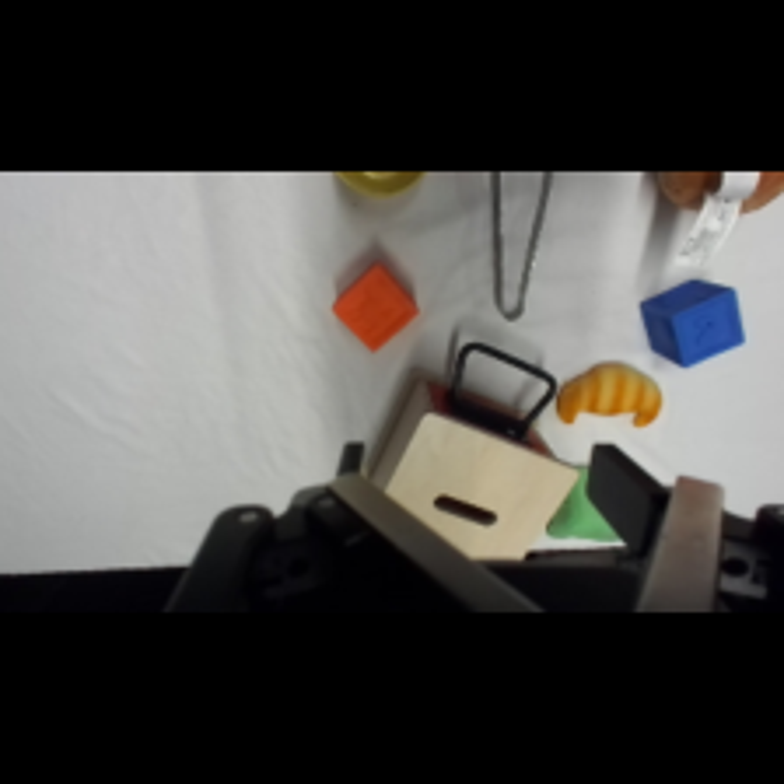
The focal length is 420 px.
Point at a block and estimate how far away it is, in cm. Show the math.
Position in the image: (691, 323)
Endpoints: (681, 289), (708, 354)
Size in pixels = √((708 - 681)² + (354 - 289)²) = 70 px
True size ≈ 6.6 cm
Depth = focal length · true size / size in pixels = 420 · 6.6 / 70 = 39.6 cm
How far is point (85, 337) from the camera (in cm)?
43.1
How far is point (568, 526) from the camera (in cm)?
50.4
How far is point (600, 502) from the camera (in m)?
0.142
